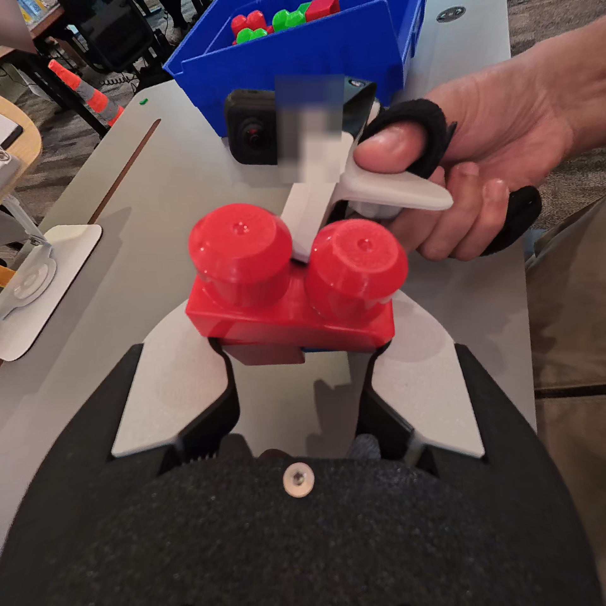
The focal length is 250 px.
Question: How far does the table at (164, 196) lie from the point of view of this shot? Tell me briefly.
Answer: Looks like 39.4 centimetres.

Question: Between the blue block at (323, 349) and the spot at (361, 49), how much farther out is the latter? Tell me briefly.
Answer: Around 15.6 centimetres deeper.

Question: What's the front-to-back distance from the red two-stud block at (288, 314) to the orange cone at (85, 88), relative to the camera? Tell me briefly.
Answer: Roughly 127.7 centimetres farther from the camera.

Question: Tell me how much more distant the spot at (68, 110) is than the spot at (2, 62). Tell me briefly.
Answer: 162.3 centimetres behind.

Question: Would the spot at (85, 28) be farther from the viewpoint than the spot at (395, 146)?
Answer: Yes

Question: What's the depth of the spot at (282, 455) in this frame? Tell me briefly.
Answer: Around 19.0 centimetres.

